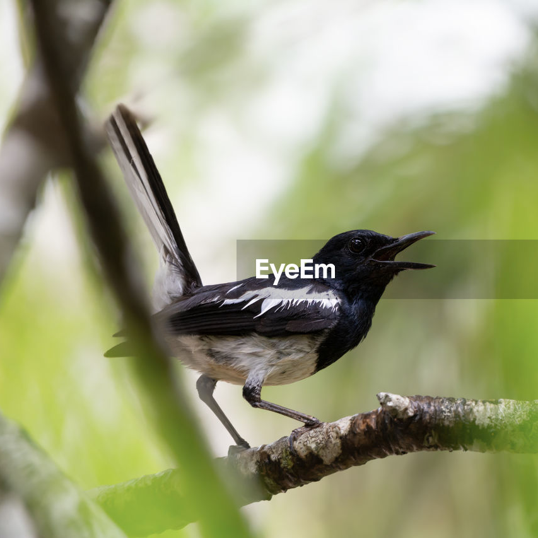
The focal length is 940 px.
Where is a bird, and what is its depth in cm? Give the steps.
Location: (253, 305)
Edges: (108, 138), (350, 349)
Size in pixels = √((350 − 108)² + (349 − 138)²) = 321 px
Actual size ≈ 13.3 cm
Depth = focal length × actual size / size in pixels = 940 × 13.3 / 321 = 38.9 cm
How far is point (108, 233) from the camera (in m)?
0.205
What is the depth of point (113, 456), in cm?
41.7
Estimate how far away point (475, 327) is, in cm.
52.8
